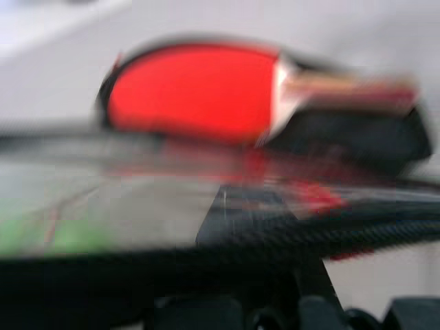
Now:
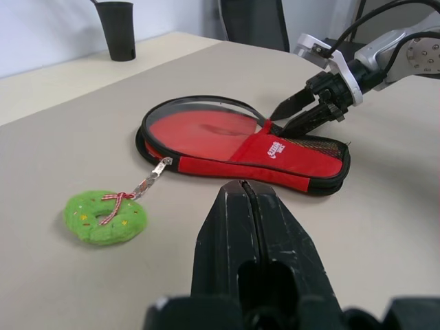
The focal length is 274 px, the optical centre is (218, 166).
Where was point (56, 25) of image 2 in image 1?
out of view
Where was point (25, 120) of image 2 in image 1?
out of view
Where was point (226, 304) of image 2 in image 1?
on the gripper
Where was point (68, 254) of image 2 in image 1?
out of view
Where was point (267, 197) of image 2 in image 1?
on the gripper
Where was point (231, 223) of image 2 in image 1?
on the gripper
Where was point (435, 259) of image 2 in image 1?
out of view
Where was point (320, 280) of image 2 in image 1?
on the gripper
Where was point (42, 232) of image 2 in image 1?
out of view
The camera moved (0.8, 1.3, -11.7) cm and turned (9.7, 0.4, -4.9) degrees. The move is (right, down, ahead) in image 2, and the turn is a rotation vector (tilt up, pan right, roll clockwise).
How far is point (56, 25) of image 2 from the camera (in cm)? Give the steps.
In image 1: out of view, so can't triangulate
Depth by eye ≈ 61.2 cm
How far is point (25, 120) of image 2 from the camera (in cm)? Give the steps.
In image 1: out of view, so can't triangulate
Depth by eye ≈ 41.5 cm
